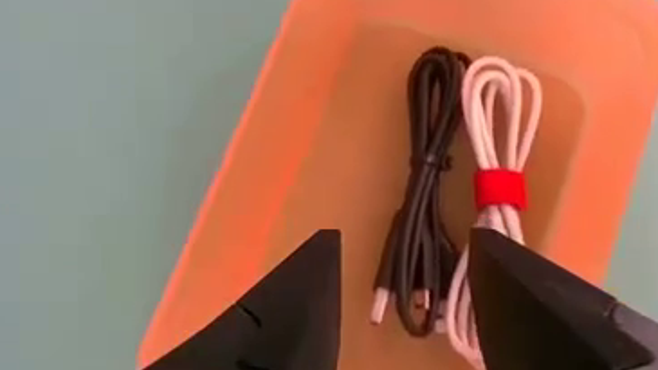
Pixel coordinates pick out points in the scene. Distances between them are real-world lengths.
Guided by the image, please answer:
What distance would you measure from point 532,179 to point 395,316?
0.083 metres

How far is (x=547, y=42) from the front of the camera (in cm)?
24.3

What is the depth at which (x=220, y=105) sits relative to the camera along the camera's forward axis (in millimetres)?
282

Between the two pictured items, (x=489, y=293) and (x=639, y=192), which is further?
(x=639, y=192)

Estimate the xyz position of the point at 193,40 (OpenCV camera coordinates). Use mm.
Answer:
(-67, -72, 291)

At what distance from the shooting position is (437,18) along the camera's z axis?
0.837ft

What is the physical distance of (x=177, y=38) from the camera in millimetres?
293

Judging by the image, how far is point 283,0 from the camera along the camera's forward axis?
0.286 meters

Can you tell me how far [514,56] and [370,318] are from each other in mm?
129

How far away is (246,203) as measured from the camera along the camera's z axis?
0.747 ft

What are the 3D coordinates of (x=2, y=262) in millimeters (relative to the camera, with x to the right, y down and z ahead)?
(-155, 37, 288)

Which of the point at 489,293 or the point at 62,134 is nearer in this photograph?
the point at 489,293

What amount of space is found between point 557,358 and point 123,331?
0.239 meters

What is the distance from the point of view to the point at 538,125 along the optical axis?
25.1 cm

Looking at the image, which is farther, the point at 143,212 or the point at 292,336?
the point at 143,212

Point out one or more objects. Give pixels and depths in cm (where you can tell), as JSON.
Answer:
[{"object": "red tie", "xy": [498, 183]}, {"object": "dark cable", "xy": [424, 183]}, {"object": "orange tray", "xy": [329, 74], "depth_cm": 26.5}]

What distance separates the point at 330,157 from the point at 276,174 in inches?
1.04

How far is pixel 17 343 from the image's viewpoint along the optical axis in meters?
0.279
